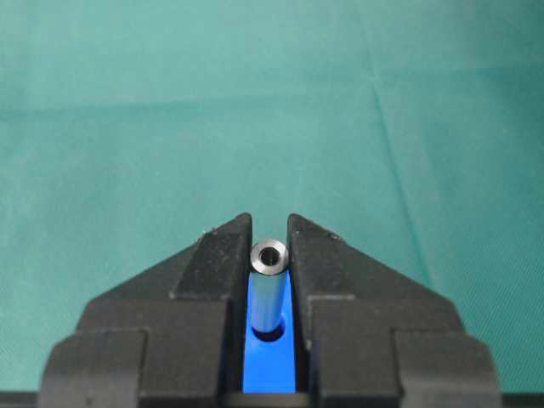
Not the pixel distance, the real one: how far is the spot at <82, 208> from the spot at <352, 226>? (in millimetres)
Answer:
roughly 146 mm
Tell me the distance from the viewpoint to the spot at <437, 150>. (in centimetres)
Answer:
roughly 32.1 cm
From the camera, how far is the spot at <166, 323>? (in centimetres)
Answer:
roughly 8.7 cm
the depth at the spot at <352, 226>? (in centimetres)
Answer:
roughly 29.5 cm
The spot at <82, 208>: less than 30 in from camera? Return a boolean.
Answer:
true
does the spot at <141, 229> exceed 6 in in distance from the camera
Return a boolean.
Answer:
true
